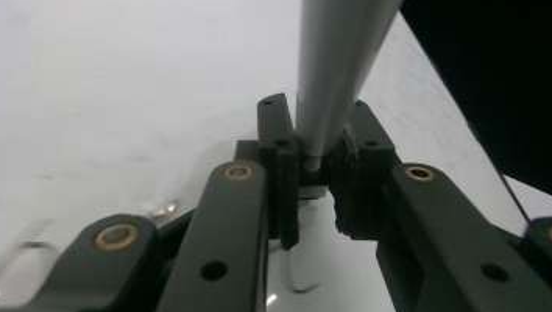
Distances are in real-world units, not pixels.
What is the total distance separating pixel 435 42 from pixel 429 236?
21.4cm

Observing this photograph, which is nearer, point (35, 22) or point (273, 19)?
point (35, 22)

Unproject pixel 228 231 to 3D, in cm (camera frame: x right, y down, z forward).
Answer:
(-0.8, 1.4, 6.1)

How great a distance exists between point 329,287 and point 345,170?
0.154ft

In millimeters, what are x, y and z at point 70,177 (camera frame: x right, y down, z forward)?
(-54, 6, 90)

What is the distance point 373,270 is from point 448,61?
0.598 feet

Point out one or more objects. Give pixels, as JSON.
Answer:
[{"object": "grey marker", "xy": [342, 55]}]

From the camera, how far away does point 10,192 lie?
0.08 m

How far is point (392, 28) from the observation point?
0.646 feet

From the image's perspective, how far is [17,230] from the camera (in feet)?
0.26

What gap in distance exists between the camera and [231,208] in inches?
2.63

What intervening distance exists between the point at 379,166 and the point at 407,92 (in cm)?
11.3

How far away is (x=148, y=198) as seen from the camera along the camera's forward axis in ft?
0.32

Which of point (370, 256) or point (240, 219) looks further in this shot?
point (370, 256)

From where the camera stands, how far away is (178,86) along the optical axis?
11.4 cm

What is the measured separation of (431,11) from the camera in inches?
8.95

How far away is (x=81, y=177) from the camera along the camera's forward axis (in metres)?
0.09

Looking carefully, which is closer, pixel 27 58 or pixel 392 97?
pixel 27 58
